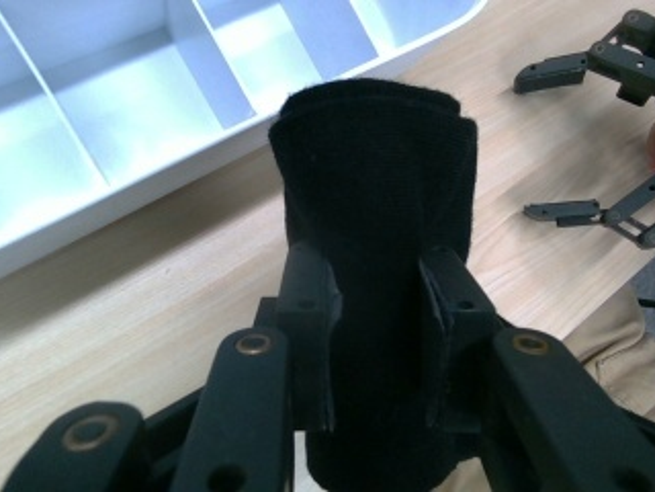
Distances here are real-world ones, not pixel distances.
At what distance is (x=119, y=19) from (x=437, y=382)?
0.646 feet

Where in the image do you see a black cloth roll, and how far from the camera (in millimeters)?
(377,206), 92 millimeters

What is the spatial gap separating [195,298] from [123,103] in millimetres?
97

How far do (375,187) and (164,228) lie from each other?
5.82 inches

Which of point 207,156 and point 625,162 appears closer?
point 207,156

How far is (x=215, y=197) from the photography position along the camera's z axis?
21.9cm

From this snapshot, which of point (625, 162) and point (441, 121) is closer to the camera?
point (441, 121)

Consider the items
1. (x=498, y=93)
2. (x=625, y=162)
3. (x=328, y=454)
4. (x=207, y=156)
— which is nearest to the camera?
(x=328, y=454)

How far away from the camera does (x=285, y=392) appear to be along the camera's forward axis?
0.061m

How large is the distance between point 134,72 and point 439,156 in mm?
174

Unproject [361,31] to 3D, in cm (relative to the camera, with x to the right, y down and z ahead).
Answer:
(1.5, -9.2, 19.1)

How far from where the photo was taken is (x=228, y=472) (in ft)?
0.159

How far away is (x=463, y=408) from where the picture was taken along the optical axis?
81 millimetres

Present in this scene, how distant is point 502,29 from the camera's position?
0.289 meters

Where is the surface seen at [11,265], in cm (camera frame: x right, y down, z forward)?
(-11.7, 0.7, 16.3)

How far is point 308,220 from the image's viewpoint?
0.319 ft

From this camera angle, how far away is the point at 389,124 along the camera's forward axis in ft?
0.283

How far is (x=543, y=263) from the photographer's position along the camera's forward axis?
0.287 m
